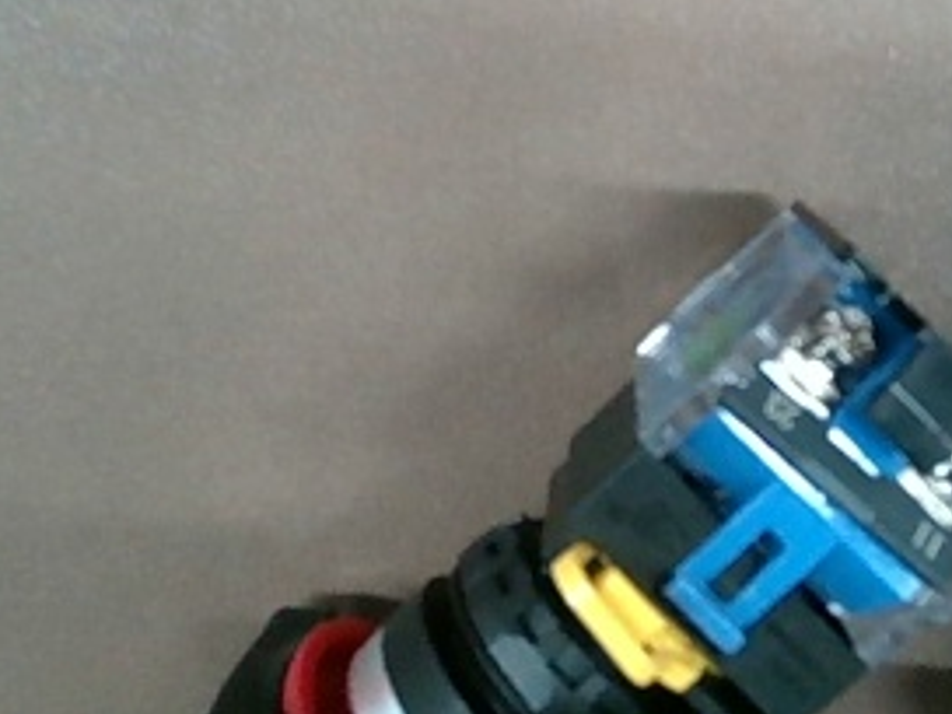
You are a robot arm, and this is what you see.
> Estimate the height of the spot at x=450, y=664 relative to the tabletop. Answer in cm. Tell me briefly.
Its height is 3.1 centimeters.
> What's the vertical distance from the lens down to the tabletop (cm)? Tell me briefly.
The camera is at 14.7 centimeters.
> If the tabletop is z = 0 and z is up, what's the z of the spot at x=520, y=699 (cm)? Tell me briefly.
Its height is 3.4 centimeters.
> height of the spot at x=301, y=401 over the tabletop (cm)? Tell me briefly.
Its height is 0.0 centimeters.
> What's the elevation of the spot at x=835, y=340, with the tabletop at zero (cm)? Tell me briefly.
Its height is 3.4 centimeters.
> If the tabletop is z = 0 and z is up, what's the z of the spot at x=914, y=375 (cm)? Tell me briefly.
Its height is 3.7 centimeters.
